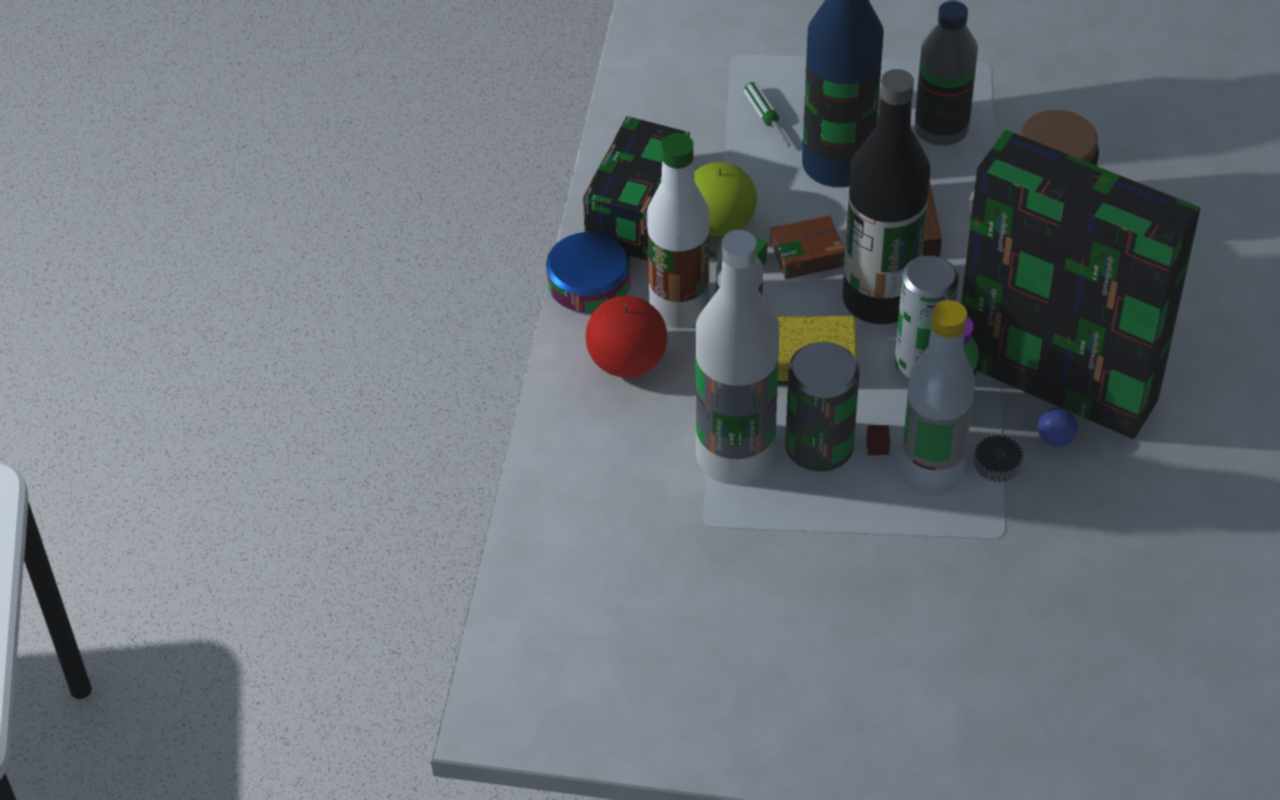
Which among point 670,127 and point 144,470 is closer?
point 670,127

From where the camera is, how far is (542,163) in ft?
13.046

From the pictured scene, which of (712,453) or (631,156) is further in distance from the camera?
(631,156)

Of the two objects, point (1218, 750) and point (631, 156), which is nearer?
point (1218, 750)

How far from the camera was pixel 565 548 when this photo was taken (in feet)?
8.008

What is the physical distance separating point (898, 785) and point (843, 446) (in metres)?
0.350

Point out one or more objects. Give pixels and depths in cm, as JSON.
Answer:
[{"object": "bottle", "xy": [737, 371], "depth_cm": 235.0}, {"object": "cube", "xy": [878, 439], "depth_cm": 248.8}]

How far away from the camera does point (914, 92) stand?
9.210ft

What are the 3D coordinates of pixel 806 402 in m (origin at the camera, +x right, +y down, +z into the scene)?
(0.154, 0.002, 2.410)

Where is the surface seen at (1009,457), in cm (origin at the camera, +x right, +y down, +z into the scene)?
(35.1, 5.5, 247.8)

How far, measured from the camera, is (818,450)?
246.0 cm

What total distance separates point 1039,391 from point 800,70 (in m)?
0.507

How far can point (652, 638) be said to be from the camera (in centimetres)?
237.6

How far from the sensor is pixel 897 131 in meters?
2.423

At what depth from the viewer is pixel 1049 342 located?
2473mm

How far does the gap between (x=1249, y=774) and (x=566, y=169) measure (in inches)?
76.06

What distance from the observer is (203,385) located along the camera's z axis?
3716 millimetres

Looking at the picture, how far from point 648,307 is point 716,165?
0.657 feet
